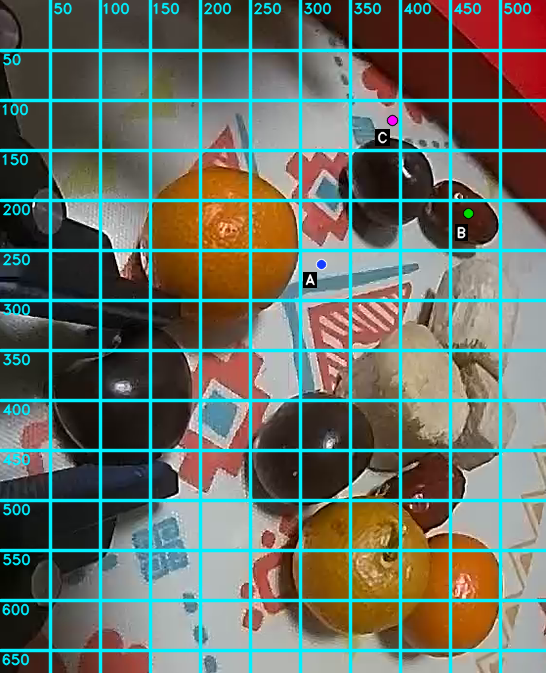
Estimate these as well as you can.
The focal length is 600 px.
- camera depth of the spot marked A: 174 millimetres
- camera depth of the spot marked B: 196 millimetres
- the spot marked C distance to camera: 210 millimetres
